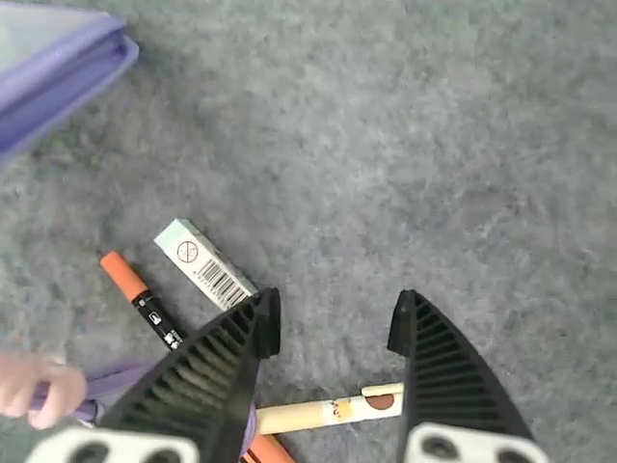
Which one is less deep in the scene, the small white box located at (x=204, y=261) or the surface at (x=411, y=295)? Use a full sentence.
From the camera's viewpoint, the closer of the small white box located at (x=204, y=261) and the surface at (x=411, y=295) is the surface at (x=411, y=295).
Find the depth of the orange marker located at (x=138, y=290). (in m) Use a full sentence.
Looking through the camera, the orange marker located at (x=138, y=290) is about 0.216 meters away.
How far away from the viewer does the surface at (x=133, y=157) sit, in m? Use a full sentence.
The camera sees the surface at (x=133, y=157) at a depth of 0.227 meters.
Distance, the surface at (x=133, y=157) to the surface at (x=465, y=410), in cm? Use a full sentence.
The straight-line distance between the surface at (x=133, y=157) and the surface at (x=465, y=410) is 20.3 centimeters.
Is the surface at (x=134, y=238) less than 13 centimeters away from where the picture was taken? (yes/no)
no
